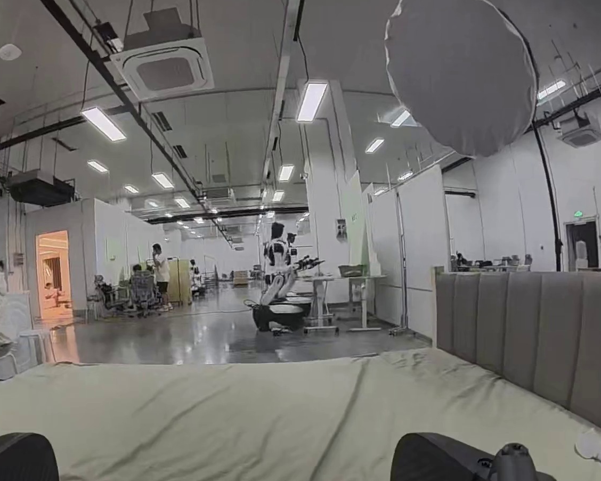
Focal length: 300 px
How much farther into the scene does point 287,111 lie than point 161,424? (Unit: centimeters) about 697.1 cm
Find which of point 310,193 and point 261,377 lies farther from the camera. point 310,193
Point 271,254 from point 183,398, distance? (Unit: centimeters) about 357.3 cm
